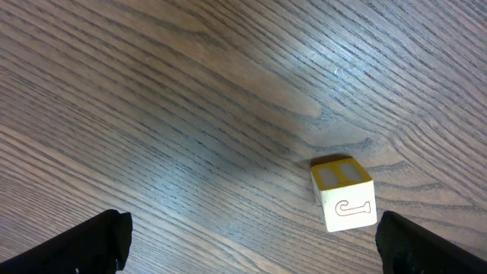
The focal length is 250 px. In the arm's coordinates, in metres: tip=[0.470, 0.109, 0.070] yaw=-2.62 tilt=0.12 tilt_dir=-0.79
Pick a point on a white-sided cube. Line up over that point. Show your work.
White-sided cube: pixel (342, 180)
Going straight down, the gripper lands at: (246, 151)
Error right in the image ≈ 0.057 m
Error up in the image ≈ -0.007 m
Image right, in the arm's axes = (cos(yaw), sin(yaw)) = (cos(-2.62), sin(-2.62)) = (-0.867, -0.498)
Image up, in the arm's axes = (-sin(yaw), cos(yaw)) = (0.498, -0.867)
Move = error right · image right + error up · image up = 0.057 · (-0.867, -0.498) + (-0.007) · (0.498, -0.867) = (-0.053, -0.022) m
New position = tip + move = (0.470, 0.109) + (-0.053, -0.022) = (0.417, 0.087) m
Distance to move = √((-0.053)² + (-0.022)²) = 0.057 m
Lined up before the move (within 0.02 m)? 0.057 ≥ 0.02, so no
